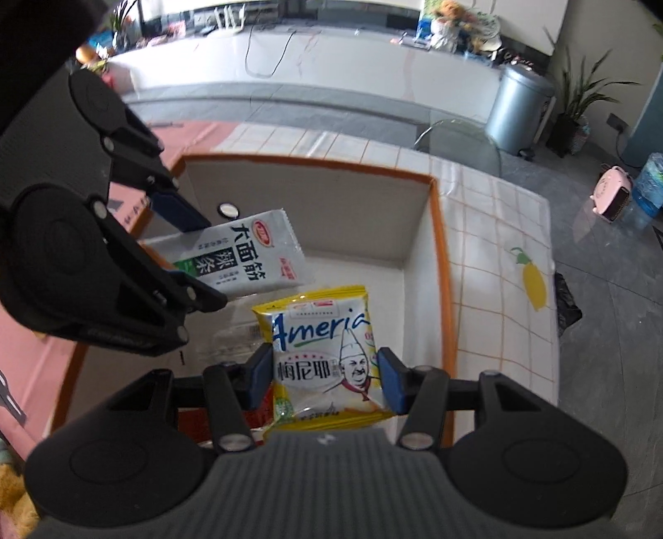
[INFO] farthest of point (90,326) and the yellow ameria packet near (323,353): yellow ameria packet near (323,353)
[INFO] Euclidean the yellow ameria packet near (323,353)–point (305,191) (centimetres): 16.0
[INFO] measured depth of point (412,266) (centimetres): 26.8
